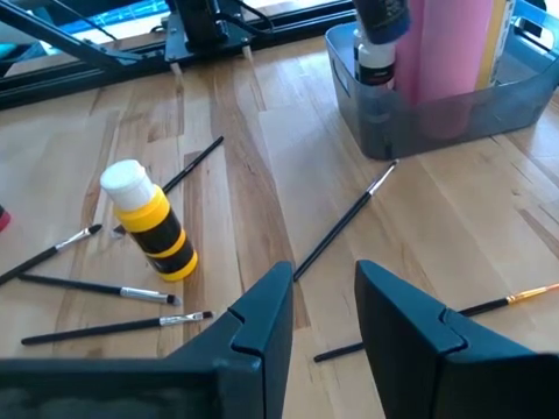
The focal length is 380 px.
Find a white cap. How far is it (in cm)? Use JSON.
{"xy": [127, 184], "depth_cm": 22.8}
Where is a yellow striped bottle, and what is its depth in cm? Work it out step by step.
Pixel: (142, 210)
Endpoints: (130, 233), (171, 206)
Size in pixels = √((171 − 130)² + (233 − 206)²) = 49 px
True size ≈ 3.2 cm
Depth = focal length × true size / size in pixels = 380 × 3.2 / 49 = 24.8 cm
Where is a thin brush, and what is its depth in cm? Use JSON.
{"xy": [158, 321], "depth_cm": 26.8}
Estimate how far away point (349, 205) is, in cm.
32.3
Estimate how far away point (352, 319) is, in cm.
25.2
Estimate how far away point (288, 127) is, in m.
0.417
